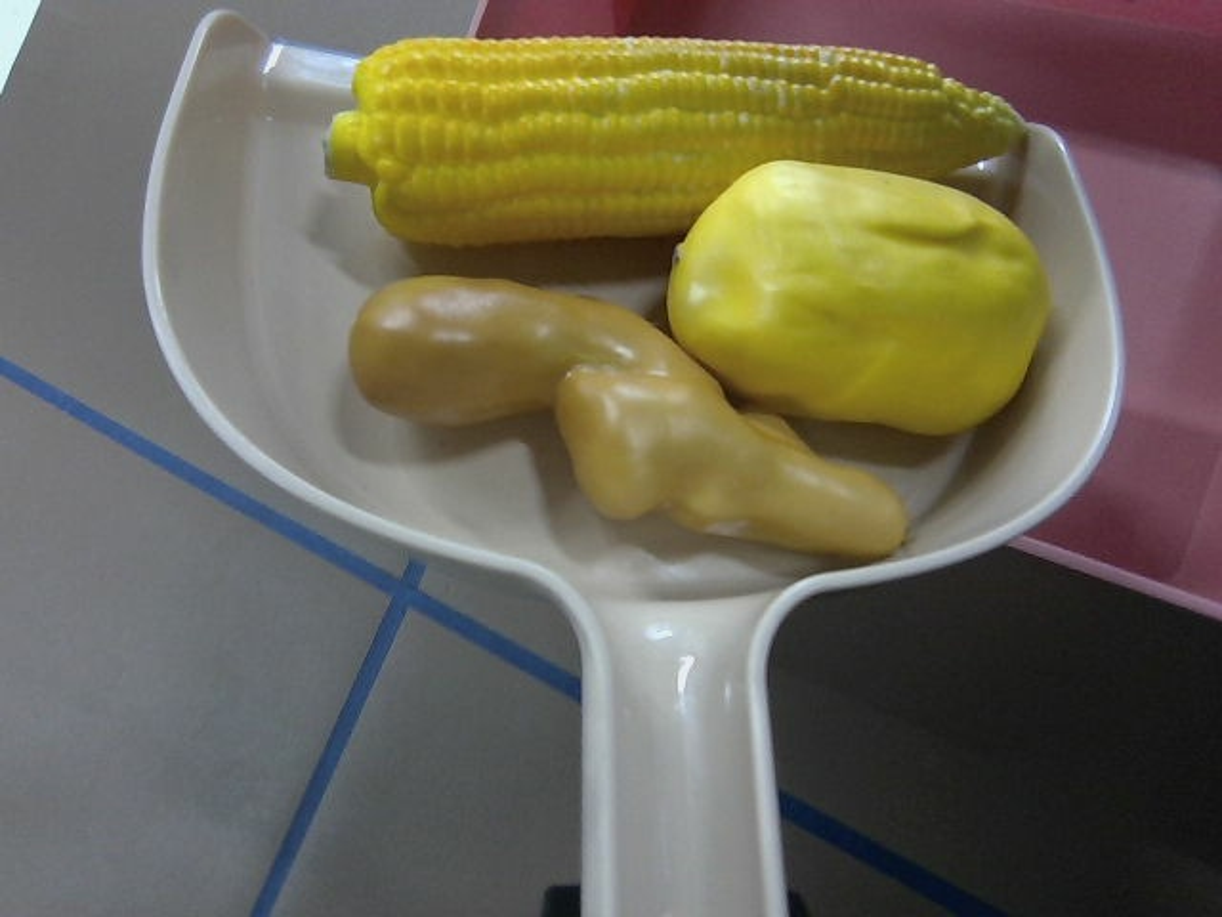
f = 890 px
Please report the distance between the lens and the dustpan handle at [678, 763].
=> 5.9 inches
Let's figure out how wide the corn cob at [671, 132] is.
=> 1.8 inches
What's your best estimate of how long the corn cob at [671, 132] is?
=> 7.0 inches
